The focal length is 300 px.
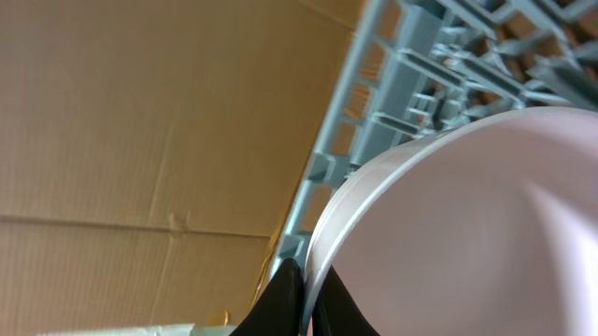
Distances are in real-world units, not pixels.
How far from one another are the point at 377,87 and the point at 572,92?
15.9cm

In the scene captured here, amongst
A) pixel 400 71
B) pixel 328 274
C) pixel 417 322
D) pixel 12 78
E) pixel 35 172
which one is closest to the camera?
pixel 328 274

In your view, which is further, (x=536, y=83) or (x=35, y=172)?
(x=35, y=172)

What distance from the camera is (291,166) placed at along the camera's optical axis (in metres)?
0.518

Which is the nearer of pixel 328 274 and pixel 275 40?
pixel 328 274

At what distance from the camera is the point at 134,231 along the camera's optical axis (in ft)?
1.481

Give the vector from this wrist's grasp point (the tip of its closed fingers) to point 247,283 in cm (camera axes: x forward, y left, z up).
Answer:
(48.5, 10.3, -18.7)

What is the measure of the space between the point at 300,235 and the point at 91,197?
0.976 ft

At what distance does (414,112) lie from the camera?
308 mm

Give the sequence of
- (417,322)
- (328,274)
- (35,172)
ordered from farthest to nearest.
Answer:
(35,172) > (417,322) > (328,274)

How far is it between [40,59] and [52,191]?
0.164 metres

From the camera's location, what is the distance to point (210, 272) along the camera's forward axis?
53.8 centimetres

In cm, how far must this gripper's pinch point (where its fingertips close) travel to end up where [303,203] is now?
22.3

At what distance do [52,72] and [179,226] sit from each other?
10.22 inches

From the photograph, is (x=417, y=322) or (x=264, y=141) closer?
(x=417, y=322)

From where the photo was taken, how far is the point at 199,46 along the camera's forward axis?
392 millimetres

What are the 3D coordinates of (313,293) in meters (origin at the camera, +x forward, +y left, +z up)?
(0.073, -0.003, -0.030)

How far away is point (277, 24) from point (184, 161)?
0.235 meters

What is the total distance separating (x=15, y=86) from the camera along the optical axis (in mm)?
334

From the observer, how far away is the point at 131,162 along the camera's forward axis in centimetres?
41.3

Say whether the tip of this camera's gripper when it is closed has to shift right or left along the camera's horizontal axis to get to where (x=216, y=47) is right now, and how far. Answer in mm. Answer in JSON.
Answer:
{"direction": "left", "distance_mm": 111}

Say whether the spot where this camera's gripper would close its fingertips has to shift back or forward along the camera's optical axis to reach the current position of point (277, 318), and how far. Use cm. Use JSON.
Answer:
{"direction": "back", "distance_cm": 3.6}

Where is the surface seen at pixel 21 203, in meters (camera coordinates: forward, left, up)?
(0.380, 0.353, -0.045)

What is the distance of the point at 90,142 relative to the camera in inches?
15.09

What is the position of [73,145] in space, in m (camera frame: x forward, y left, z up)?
(0.377, 0.286, 0.029)

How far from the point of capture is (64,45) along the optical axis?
1.107 feet

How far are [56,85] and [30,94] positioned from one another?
28 millimetres
